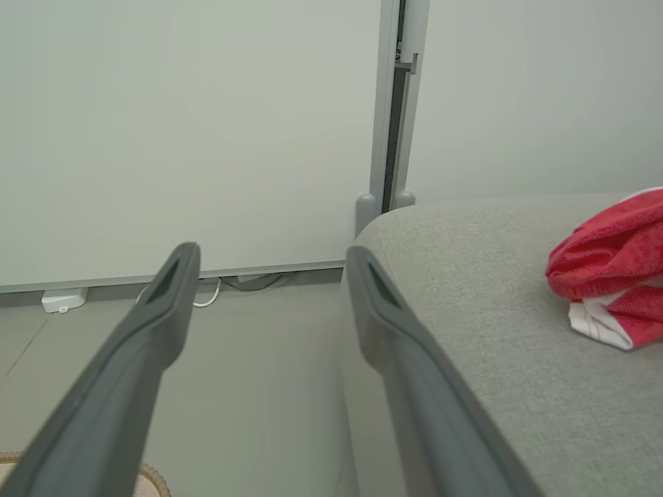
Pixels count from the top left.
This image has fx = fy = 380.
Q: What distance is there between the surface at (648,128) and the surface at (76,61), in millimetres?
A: ~1064 millimetres
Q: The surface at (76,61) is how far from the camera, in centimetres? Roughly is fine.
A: Roughly 54 centimetres from the viewpoint.
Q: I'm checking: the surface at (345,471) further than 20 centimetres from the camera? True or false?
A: True.
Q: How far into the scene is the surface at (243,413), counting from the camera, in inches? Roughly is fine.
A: Roughly 24 inches.
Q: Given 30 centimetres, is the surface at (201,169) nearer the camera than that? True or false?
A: False.
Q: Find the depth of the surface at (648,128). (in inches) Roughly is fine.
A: The depth is 31 inches.
